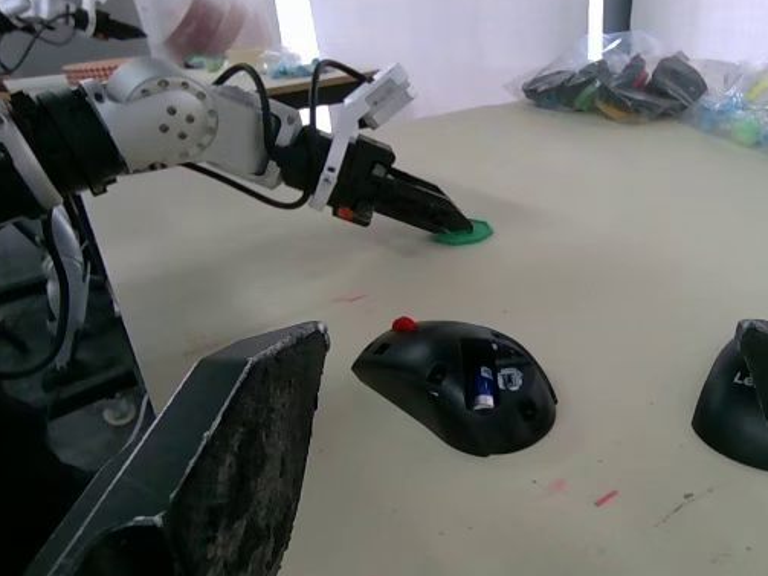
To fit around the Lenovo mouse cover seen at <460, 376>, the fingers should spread 0.058 m.
